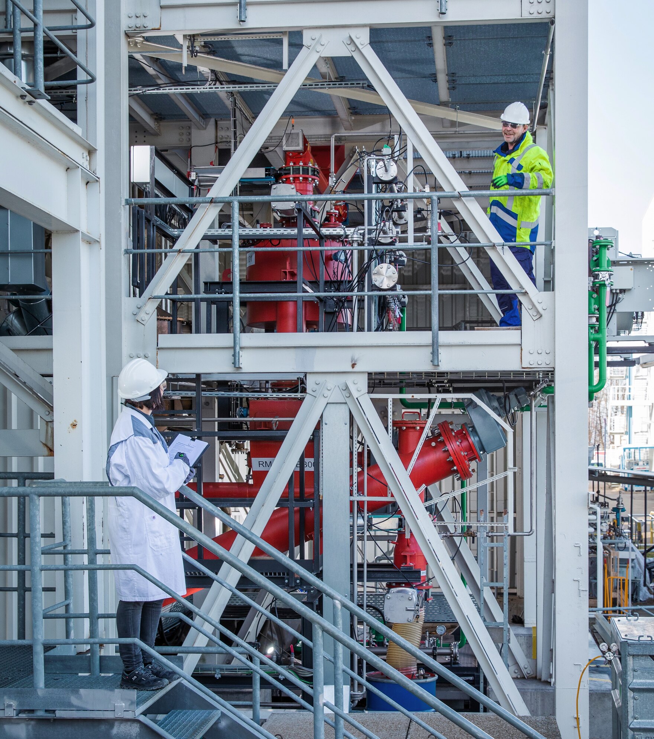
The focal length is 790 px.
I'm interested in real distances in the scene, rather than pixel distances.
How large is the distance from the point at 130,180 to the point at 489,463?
864 cm

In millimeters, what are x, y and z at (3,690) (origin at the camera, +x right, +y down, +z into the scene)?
(-1594, 1580, 3914)

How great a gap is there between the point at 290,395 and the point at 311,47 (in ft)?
10.1

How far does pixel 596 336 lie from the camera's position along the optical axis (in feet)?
22.9

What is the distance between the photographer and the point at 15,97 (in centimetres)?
478

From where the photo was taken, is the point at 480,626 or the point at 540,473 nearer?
the point at 480,626

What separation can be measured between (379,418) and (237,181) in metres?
2.25

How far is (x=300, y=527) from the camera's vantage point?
678 centimetres

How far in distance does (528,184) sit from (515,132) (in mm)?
583

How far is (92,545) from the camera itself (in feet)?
14.8

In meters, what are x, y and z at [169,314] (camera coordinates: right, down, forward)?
(-1.73, -0.61, 8.72)

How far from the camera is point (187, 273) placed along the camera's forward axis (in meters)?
11.2

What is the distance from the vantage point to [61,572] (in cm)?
610

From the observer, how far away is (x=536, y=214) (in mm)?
6559

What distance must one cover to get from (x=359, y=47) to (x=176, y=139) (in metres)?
4.49

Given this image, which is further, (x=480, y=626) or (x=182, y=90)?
(x=182, y=90)

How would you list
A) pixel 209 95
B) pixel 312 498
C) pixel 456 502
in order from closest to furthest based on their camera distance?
pixel 312 498 < pixel 209 95 < pixel 456 502

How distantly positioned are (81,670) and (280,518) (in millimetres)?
2854

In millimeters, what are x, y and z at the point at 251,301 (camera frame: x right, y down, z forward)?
(-688, -625, 7262)

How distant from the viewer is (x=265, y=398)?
816 cm

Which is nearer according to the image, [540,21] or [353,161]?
[540,21]

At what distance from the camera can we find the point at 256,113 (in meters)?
9.76

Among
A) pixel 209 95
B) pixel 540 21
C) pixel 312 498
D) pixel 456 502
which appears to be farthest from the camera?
pixel 456 502
